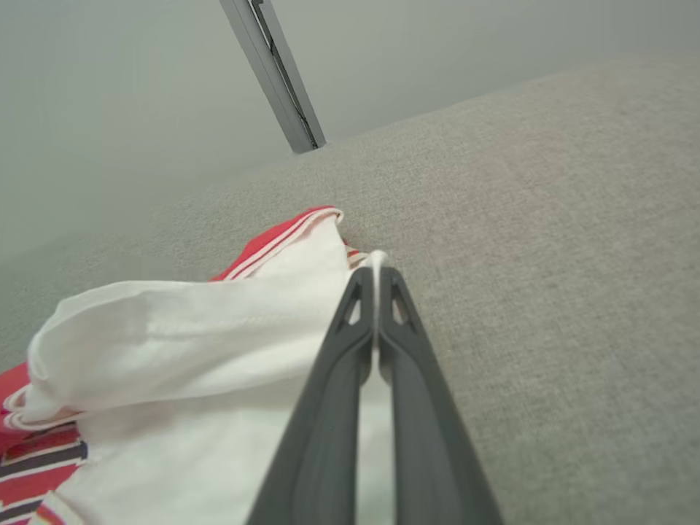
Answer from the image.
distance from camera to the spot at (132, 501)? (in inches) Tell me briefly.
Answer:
Around 5.2 inches.
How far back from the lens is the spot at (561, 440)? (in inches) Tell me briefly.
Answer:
4.2 inches or so.
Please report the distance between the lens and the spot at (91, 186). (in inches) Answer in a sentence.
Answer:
It's 27.0 inches away.
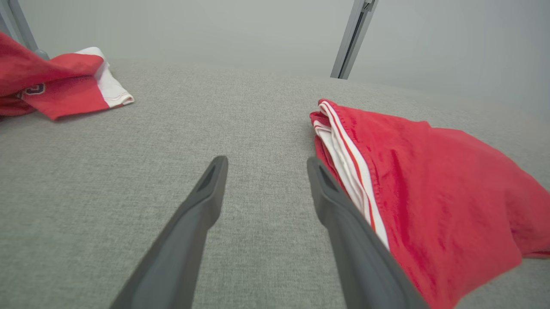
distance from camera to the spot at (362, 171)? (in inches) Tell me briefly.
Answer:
Around 6.8 inches.
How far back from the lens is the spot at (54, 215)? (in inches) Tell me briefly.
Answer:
5.4 inches or so.
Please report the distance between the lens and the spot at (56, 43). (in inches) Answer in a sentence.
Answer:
It's 25.6 inches away.
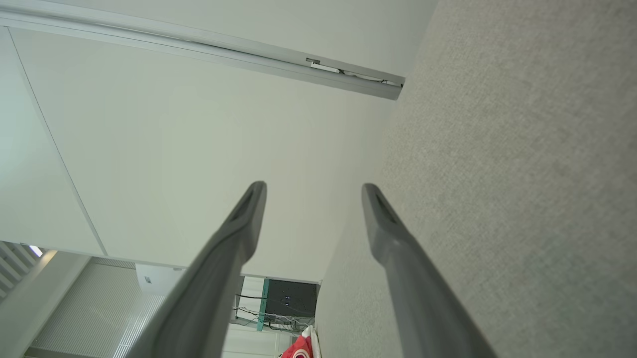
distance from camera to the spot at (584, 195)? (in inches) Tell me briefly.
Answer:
Around 4.3 inches.
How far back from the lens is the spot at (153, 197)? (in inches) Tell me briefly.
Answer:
35.4 inches or so.
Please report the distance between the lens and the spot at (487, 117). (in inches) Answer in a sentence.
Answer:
It's 6.9 inches away.
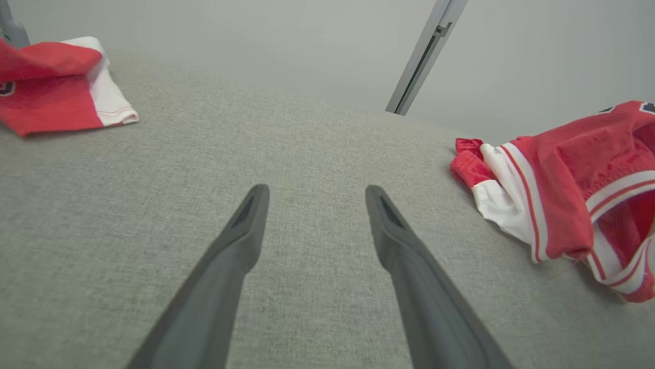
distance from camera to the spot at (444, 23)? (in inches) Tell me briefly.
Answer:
Around 23.3 inches.
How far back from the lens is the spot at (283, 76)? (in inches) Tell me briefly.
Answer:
26.3 inches or so.
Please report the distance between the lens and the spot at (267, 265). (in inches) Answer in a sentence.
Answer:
It's 6.3 inches away.
